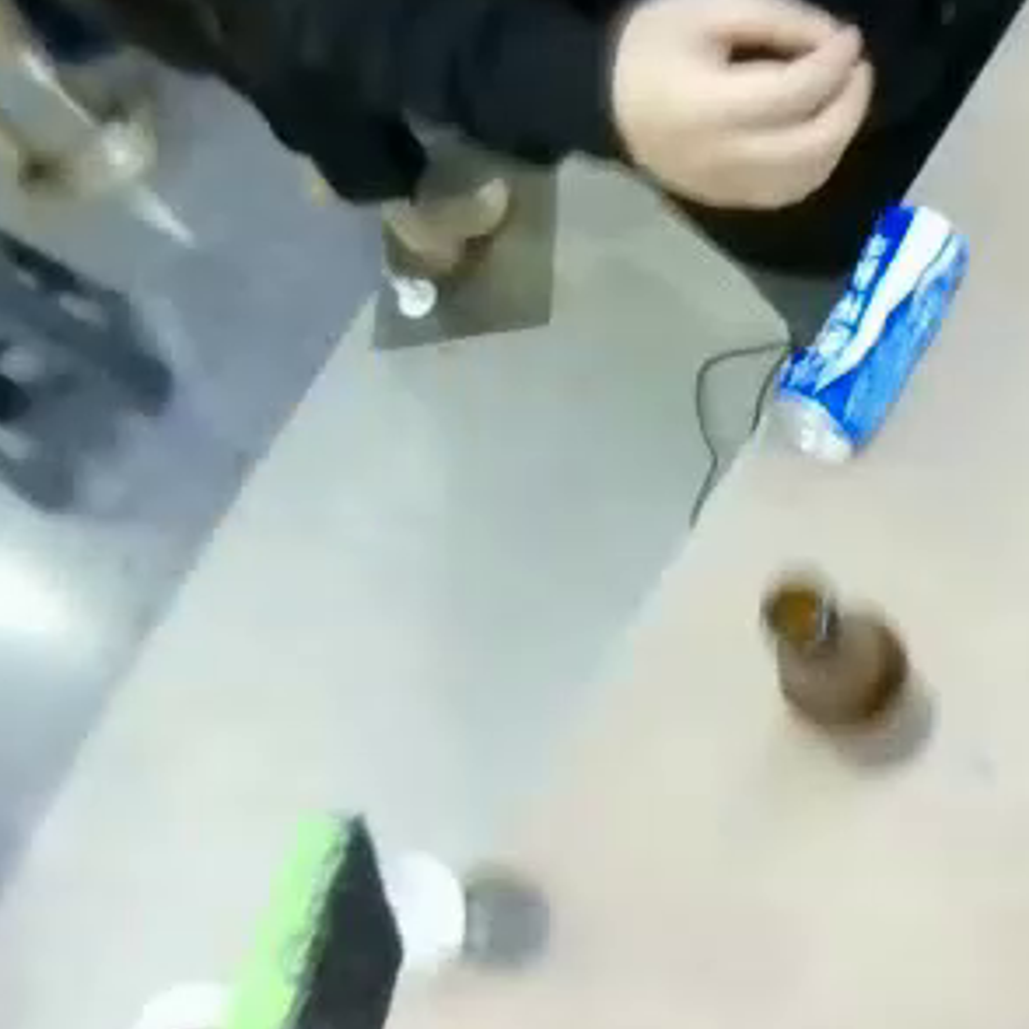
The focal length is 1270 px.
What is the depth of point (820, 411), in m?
0.605
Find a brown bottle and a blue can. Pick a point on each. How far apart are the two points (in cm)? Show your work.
Brown bottle: at (845, 670), depth ~ 45.6 cm
Blue can: at (845, 379), depth ~ 60.5 cm
Offset in the image plane ~ 11.9 cm
Depth offset = 60.5 - 45.6 = 14.9 cm
Straight-line distance = sqrt(offset in the image plane**2 + depth offset**2) = sqrt(11.9**2 + 14.9**2) = 19.1 cm
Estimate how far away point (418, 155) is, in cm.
162.3
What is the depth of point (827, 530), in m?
0.629
